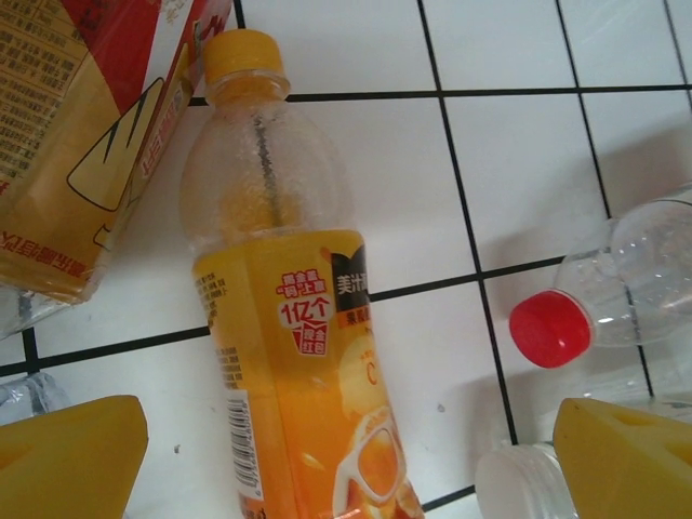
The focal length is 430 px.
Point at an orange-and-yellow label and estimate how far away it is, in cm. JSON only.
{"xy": [318, 454], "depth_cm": 12.6}
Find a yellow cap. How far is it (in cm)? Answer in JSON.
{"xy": [239, 49], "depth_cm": 15.2}
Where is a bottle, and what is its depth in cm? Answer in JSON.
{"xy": [267, 215], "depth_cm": 13.5}
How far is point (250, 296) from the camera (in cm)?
12.9
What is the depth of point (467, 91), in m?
0.235
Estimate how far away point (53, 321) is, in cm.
16.1
